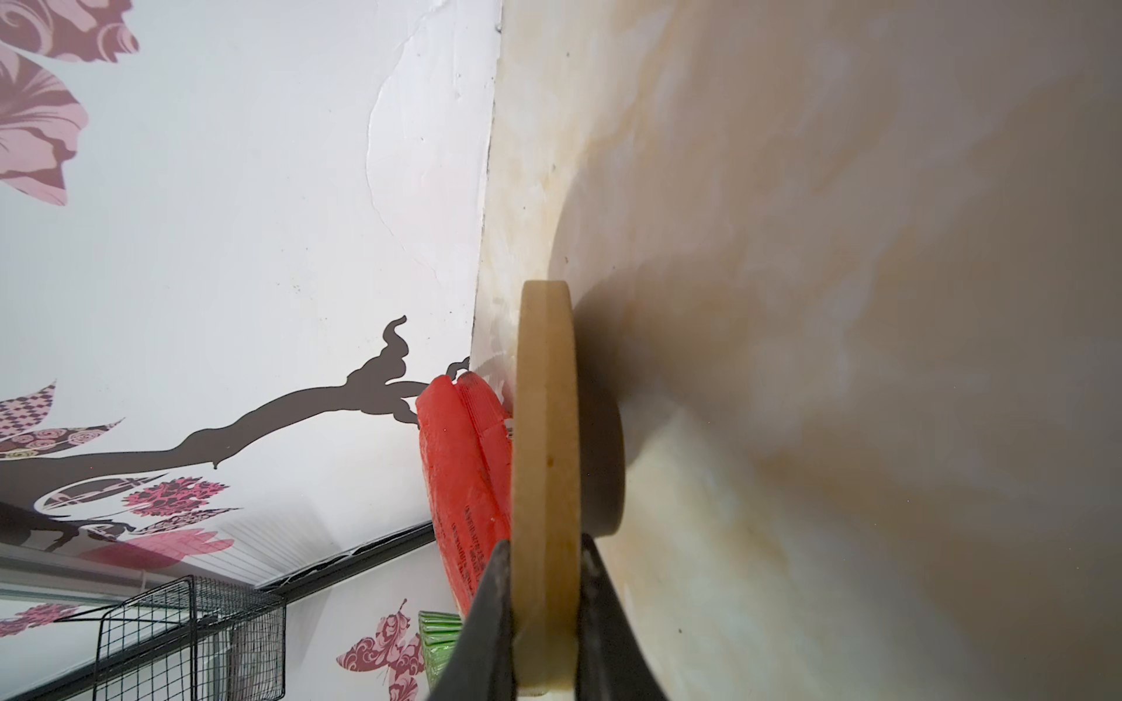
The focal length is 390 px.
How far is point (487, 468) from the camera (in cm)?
19.7
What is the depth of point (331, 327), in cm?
32.5
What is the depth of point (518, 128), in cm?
15.5
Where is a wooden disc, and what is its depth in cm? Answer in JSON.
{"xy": [547, 419], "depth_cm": 7.8}
